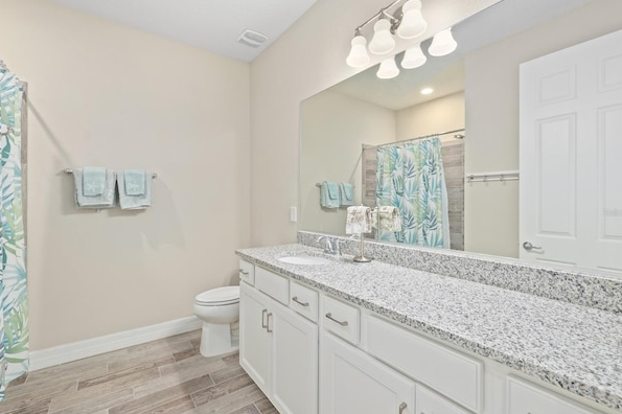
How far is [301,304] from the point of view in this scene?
4.37 ft

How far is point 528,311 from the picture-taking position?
0.90 metres

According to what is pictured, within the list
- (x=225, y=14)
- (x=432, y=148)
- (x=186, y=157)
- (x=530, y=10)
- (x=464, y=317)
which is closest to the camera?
(x=464, y=317)

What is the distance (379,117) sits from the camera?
5.56 feet

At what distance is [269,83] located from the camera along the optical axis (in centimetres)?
268

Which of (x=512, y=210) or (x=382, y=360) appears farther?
(x=512, y=210)

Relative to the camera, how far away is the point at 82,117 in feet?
7.13

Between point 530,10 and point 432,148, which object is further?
point 432,148

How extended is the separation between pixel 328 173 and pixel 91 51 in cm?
204

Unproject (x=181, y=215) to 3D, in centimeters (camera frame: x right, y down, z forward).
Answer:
(-118, 8, 260)

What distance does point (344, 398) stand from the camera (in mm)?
1107

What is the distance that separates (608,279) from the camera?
3.00ft

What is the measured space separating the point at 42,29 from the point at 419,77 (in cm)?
258

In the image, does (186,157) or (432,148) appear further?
(186,157)

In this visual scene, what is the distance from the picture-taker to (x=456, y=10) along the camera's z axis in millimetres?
1354

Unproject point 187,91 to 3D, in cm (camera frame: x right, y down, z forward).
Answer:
(-112, -104, 263)

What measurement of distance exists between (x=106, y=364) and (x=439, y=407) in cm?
232

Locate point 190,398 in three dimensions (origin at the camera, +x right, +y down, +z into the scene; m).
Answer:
(-0.72, 1.15, 1.70)

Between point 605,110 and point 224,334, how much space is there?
245 centimetres

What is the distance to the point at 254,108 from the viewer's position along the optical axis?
2898 mm

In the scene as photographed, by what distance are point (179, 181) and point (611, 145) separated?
8.83 ft

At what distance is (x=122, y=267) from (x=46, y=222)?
60 cm

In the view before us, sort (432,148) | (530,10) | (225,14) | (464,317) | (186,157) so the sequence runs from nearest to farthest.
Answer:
(464,317), (530,10), (432,148), (225,14), (186,157)
